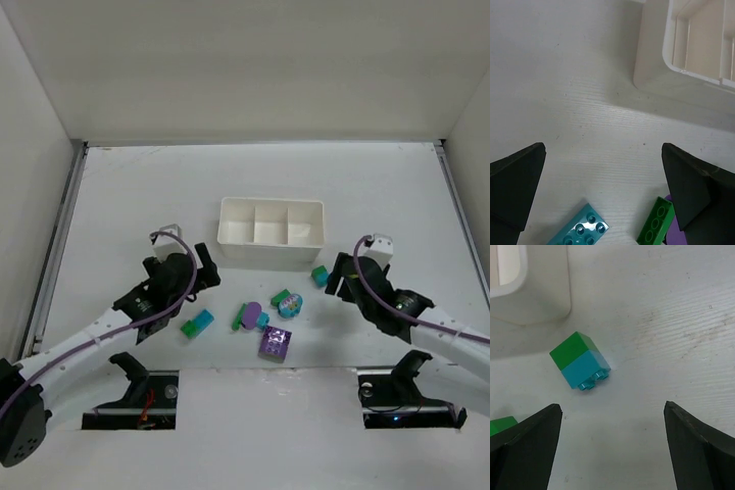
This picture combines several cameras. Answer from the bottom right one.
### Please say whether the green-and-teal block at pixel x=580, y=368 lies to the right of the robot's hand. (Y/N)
N

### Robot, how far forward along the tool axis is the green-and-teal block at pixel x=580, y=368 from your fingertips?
~5.4 cm

